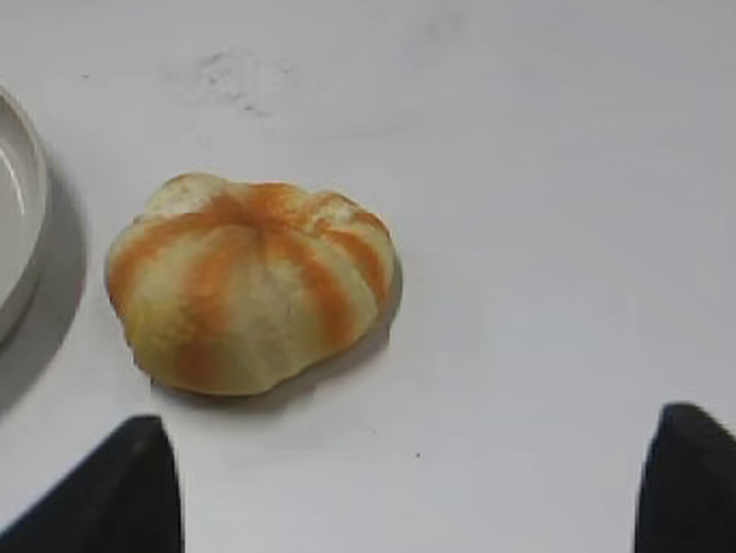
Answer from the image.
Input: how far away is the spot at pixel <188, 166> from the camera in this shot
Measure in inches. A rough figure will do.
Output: 18 in
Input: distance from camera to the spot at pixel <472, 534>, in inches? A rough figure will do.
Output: 14 in
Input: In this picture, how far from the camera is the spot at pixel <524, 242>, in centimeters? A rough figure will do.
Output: 41 cm
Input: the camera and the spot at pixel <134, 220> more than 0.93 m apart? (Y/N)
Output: N
